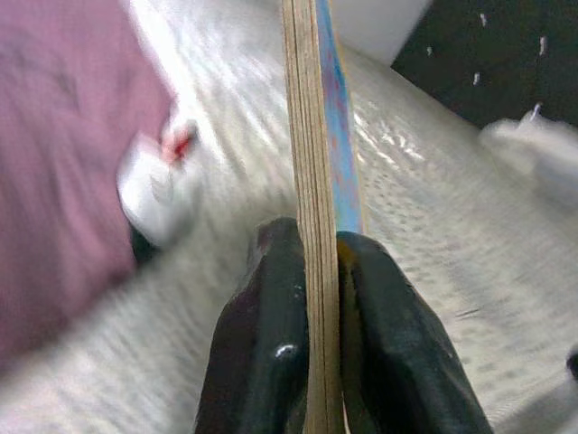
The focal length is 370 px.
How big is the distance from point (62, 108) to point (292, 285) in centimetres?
18.9

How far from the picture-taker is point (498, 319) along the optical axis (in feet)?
0.935

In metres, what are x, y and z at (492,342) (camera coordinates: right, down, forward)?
(0.142, 0.090, 0.257)

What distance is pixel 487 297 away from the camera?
0.307 m

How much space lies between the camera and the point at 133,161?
18.8 centimetres

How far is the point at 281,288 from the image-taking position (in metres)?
0.064

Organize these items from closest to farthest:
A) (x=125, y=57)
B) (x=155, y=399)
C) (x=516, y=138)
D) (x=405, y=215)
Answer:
(x=155, y=399) < (x=125, y=57) < (x=405, y=215) < (x=516, y=138)

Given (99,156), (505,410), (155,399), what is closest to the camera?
(155,399)

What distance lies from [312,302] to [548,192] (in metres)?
0.954

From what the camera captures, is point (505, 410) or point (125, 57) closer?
point (505, 410)

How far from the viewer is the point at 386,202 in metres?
0.374

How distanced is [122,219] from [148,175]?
0.038 meters

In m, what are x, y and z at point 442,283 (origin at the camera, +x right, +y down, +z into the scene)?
(0.121, 0.055, 0.293)

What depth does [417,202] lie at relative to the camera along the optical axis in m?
0.414

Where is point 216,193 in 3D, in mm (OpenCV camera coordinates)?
(-50, -14, 243)

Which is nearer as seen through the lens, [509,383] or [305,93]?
[305,93]

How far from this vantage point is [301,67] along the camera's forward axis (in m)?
0.087

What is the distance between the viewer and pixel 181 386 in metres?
0.138

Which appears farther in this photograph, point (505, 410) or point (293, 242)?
point (505, 410)

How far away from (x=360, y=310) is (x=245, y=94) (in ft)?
1.339

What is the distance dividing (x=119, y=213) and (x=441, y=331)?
0.138 metres

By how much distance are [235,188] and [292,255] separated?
19.5 centimetres

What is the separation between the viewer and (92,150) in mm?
178
